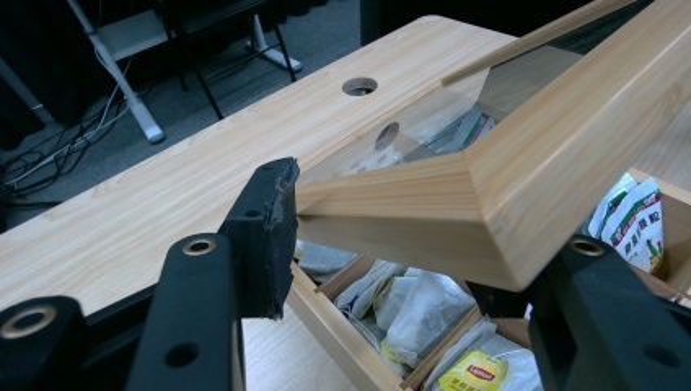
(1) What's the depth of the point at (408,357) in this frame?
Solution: approximately 189 millimetres
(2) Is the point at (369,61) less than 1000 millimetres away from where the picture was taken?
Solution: yes
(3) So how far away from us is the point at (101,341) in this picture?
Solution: approximately 67 millimetres
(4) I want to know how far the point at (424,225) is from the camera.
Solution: approximately 73 millimetres
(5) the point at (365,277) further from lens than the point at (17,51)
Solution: no
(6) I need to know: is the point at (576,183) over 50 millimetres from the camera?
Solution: yes
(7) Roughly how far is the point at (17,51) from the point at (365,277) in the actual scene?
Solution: approximately 2059 millimetres
